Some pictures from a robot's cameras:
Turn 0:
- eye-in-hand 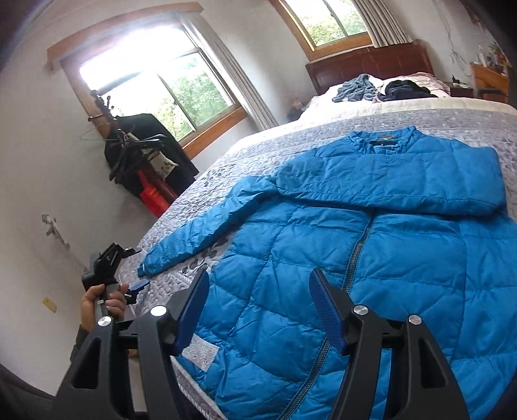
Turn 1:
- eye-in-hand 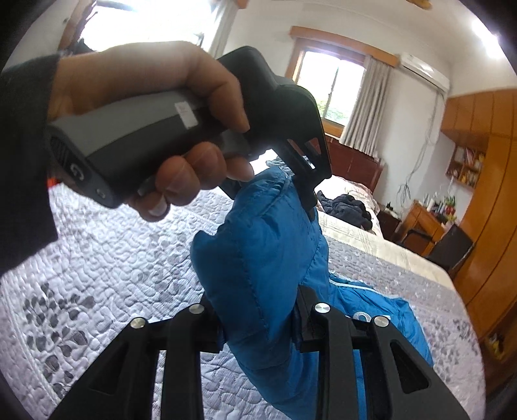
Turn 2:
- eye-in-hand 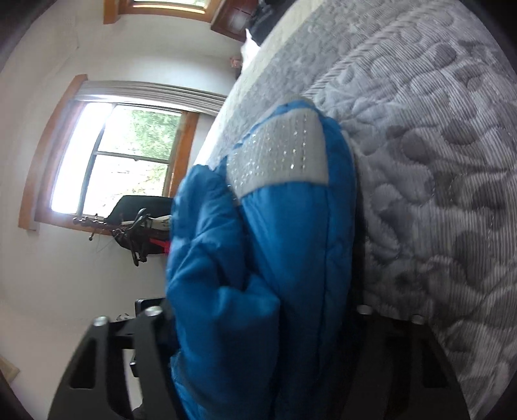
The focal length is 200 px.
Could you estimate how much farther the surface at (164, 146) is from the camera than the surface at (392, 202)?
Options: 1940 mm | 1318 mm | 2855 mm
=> 1940 mm
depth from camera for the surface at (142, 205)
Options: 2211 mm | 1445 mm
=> 1445 mm
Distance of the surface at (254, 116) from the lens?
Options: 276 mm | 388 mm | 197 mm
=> 276 mm
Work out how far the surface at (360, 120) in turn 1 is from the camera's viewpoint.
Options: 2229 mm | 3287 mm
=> 2229 mm
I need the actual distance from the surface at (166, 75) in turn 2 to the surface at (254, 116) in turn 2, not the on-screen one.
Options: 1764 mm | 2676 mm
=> 2676 mm
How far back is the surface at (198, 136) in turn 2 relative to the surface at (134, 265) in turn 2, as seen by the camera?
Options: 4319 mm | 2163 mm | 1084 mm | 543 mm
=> 543 mm
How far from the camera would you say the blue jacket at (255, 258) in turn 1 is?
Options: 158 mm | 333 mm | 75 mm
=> 75 mm
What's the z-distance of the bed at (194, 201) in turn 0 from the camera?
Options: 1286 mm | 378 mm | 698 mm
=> 698 mm
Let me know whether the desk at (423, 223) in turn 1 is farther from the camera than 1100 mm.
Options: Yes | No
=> Yes
